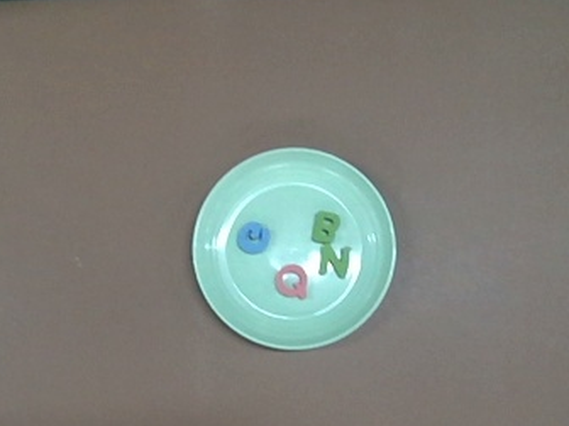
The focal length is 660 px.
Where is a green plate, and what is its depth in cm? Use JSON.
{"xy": [295, 229], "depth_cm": 66.0}
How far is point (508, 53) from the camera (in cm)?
65.6
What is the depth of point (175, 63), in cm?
67.5
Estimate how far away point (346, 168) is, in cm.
64.5
